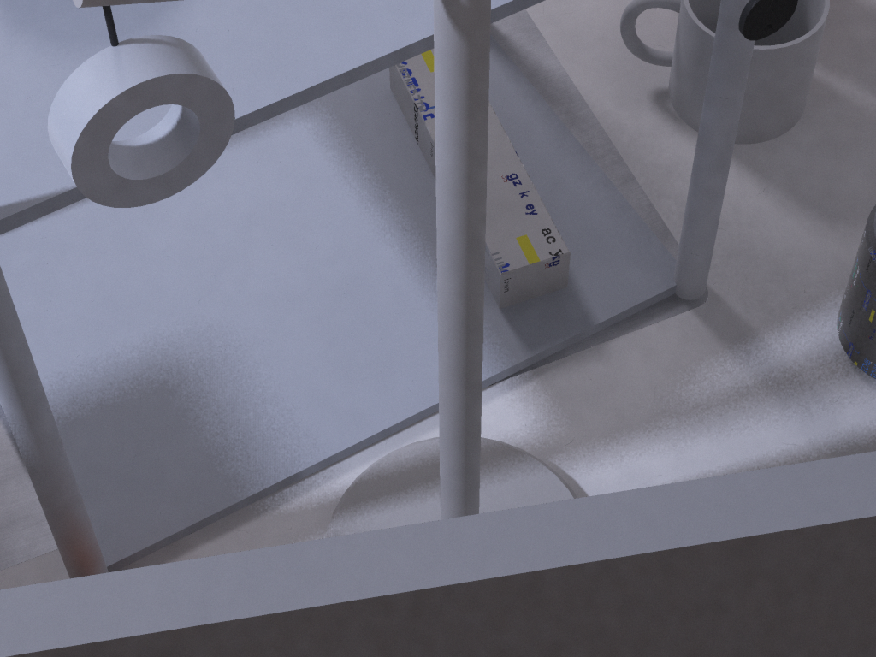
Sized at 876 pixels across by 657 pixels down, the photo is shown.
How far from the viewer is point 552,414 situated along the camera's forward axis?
104.1 centimetres

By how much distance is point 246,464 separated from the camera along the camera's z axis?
101.3 cm

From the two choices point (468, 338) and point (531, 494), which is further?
point (531, 494)

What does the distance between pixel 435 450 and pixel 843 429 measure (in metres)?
0.238

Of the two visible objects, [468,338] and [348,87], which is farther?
[348,87]

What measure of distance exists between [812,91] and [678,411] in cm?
27.1

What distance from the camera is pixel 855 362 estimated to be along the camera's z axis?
1.050 meters

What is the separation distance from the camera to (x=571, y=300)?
1.076m

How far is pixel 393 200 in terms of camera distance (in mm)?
1121

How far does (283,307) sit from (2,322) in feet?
1.079

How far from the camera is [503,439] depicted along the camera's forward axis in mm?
1032

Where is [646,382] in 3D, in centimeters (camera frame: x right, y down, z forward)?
(12.3, 3.2, 105.3)

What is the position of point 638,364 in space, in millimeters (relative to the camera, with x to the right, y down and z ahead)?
(120, 22, 1060)

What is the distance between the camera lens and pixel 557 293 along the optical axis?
3.540ft

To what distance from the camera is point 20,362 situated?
0.787 metres

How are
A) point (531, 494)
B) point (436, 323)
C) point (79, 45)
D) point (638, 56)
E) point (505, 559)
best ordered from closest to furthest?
point (505, 559) → point (79, 45) → point (531, 494) → point (436, 323) → point (638, 56)

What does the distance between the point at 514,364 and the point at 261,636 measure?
0.575 metres
